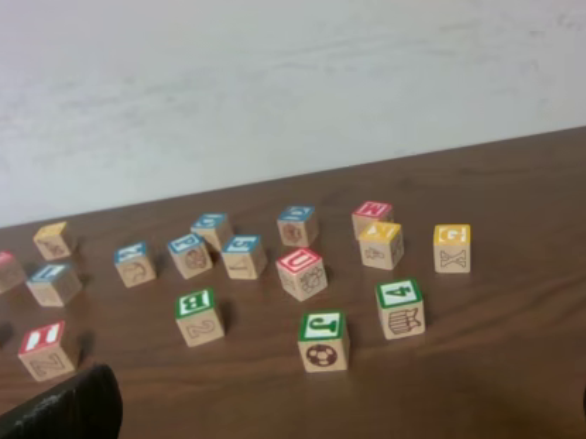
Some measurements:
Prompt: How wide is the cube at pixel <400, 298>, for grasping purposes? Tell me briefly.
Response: I'd say 0.032 m.

